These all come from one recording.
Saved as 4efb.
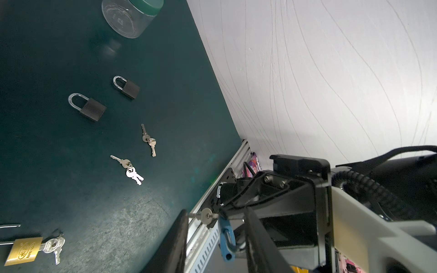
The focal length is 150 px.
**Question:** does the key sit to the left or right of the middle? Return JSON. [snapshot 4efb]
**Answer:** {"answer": "left"}

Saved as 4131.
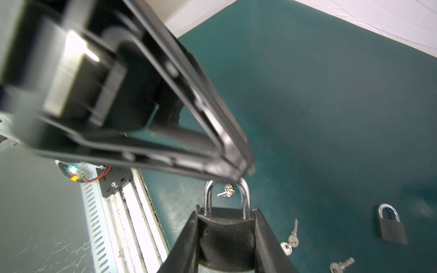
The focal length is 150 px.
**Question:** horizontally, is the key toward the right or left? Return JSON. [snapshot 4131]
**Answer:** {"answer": "right"}

